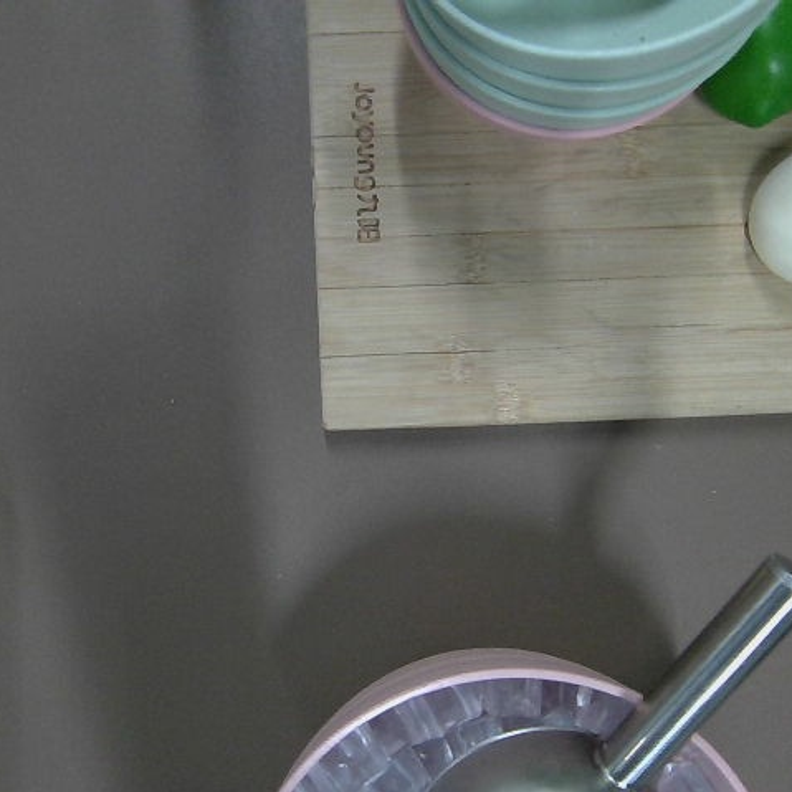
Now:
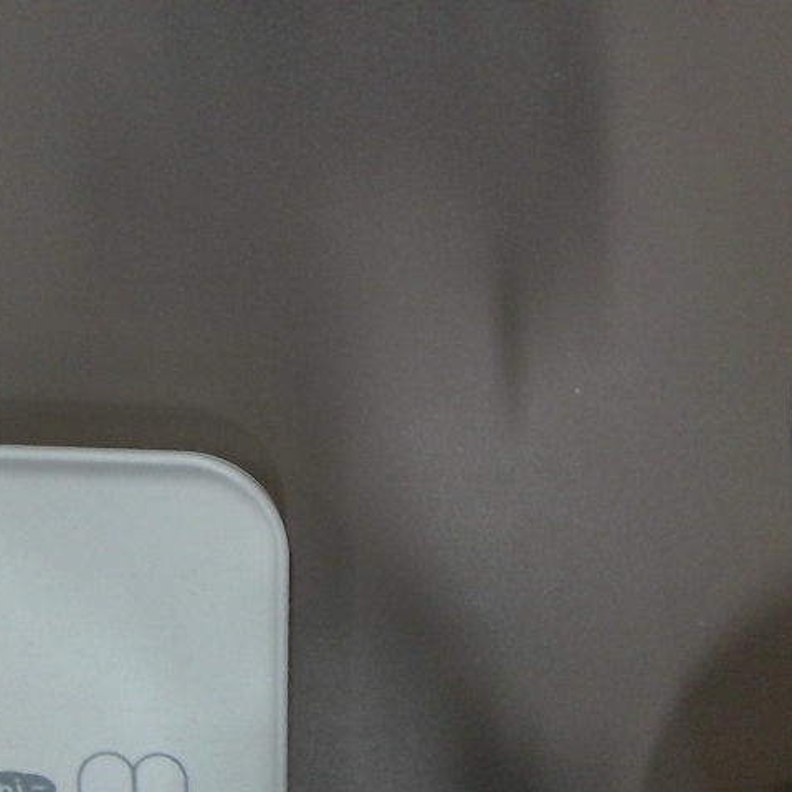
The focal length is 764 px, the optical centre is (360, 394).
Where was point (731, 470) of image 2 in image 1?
[279, 454]
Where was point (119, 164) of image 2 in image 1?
out of view
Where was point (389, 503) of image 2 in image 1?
[37, 483]
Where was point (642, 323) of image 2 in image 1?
[206, 350]
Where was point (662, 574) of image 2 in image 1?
[238, 534]
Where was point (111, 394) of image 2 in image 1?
out of view
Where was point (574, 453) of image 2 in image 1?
[168, 444]
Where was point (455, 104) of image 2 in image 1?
[73, 208]
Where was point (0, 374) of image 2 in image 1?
out of view
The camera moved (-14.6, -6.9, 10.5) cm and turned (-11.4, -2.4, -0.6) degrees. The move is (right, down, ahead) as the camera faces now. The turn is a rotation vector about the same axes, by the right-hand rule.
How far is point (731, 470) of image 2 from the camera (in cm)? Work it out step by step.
In image 1: (279, 454)
Lens distortion: small
Without the rotation = (279, 454) rotated by (11.4, 2.4, 0.6) degrees = (311, 301)
Parallax in x = 311 - 731 = -420 px
Pixels from centre = 311 - 360 = -49 px
Depth = (focal length * move right - pixels from centre * move ahead) / parallax = (764 * (-14.6) - (-49) * 10.5) / (-420) = (-11154.4 - (-514.5)) / (-420) = -10639.9 / (-420) = 25.3 cm
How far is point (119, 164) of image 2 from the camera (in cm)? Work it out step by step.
In image 1: out of view, so can't triangulate
Depth: about 23.7 cm
